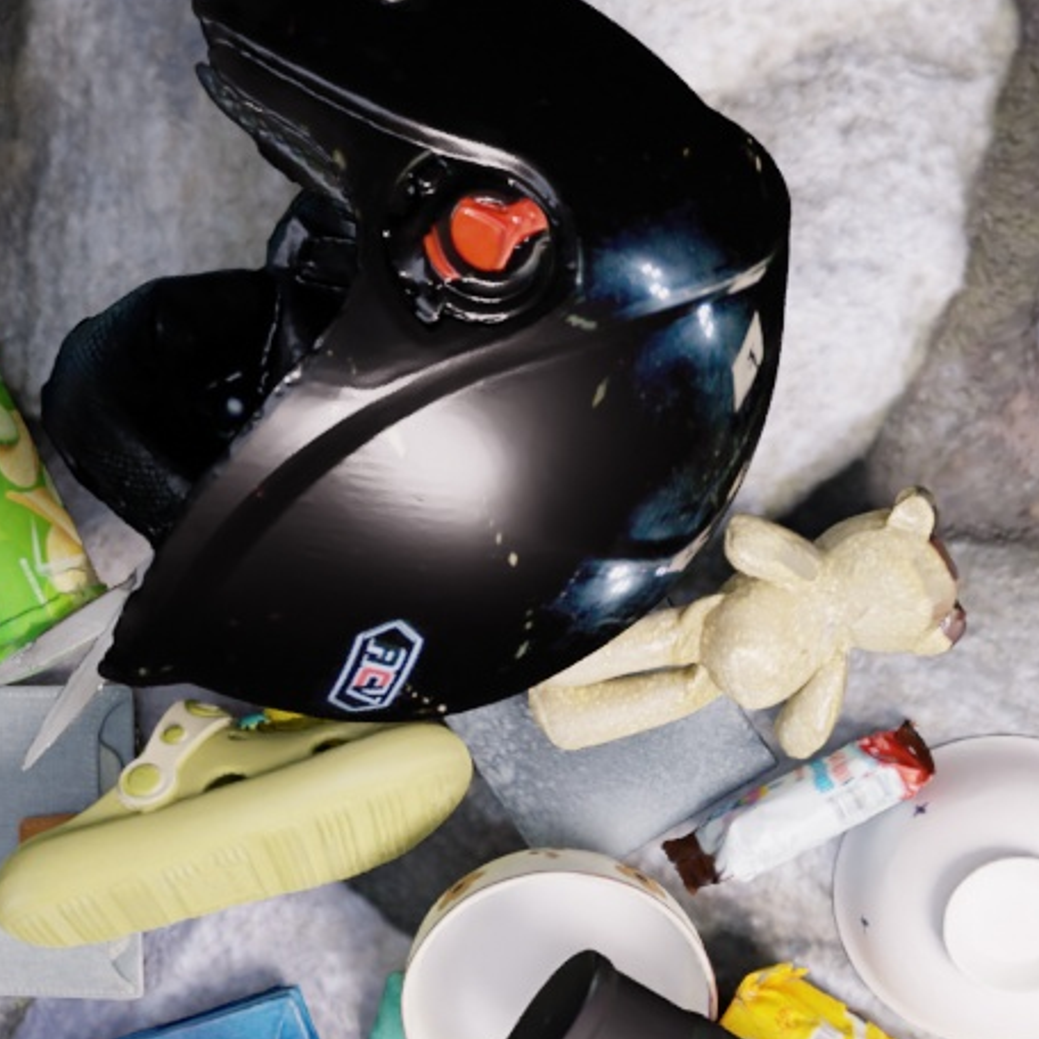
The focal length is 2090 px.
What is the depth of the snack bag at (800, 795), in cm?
76.7
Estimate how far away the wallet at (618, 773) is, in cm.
79.8
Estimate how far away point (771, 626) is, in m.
0.72
